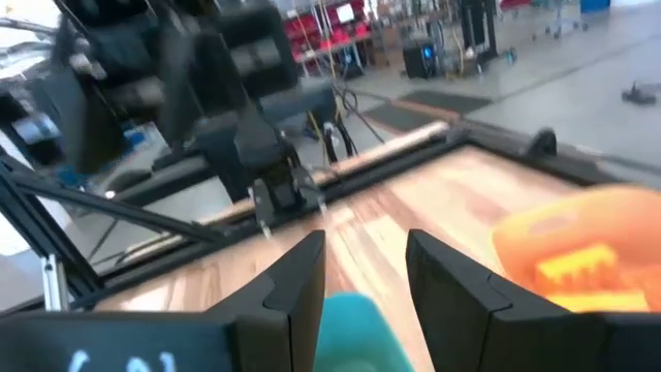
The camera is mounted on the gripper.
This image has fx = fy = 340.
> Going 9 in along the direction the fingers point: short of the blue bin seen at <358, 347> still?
no
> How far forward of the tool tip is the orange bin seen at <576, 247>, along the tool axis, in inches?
7.1 in
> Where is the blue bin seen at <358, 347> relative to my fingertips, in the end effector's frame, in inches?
0.4 in right; 7.2 in down; 5.2 in forward
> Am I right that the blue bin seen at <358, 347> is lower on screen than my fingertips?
yes
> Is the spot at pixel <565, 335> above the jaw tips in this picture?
no
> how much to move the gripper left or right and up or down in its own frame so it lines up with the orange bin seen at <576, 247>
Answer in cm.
21.9 cm right; 10.9 cm down
